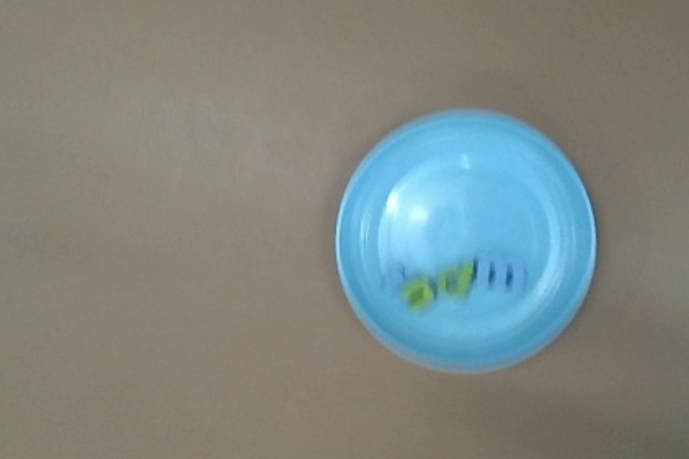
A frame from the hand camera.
Prompt: Please report the distance between the lens and the blue plate.
1) 51.3 cm 2) 86.6 cm
Response: 1) 51.3 cm

Prompt: How wide must the gripper open to fit around the blue plate?
1) 19.8 cm 2) 79.1 cm 3) 39.6 cm 4) 158.0 cm
Response: 1) 19.8 cm

